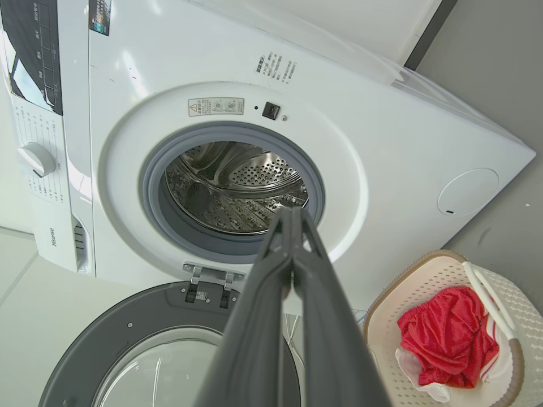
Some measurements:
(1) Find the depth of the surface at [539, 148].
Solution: 475 millimeters
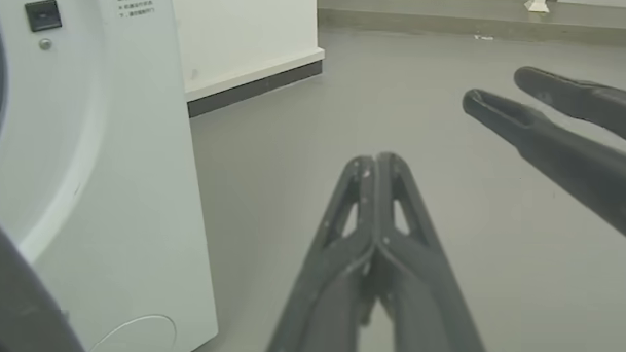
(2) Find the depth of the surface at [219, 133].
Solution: 1157 millimeters
